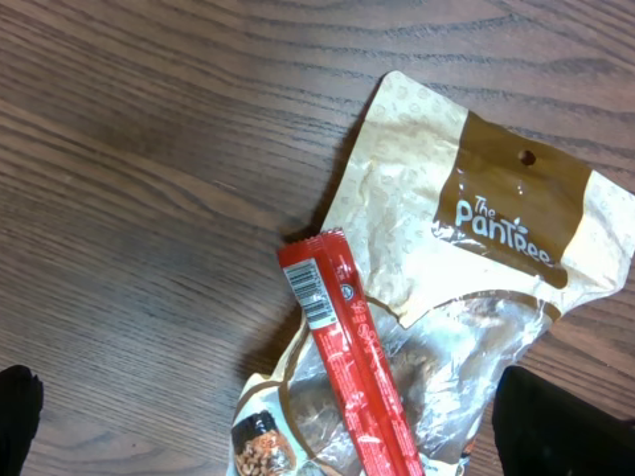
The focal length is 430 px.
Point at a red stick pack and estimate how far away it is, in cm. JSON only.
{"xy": [318, 263], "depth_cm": 20.2}
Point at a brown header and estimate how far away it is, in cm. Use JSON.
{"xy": [512, 196], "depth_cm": 19.3}
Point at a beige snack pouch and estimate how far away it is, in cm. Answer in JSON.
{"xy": [494, 232], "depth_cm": 19.2}
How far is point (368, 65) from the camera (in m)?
0.194
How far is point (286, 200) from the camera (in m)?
0.212
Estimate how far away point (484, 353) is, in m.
0.205
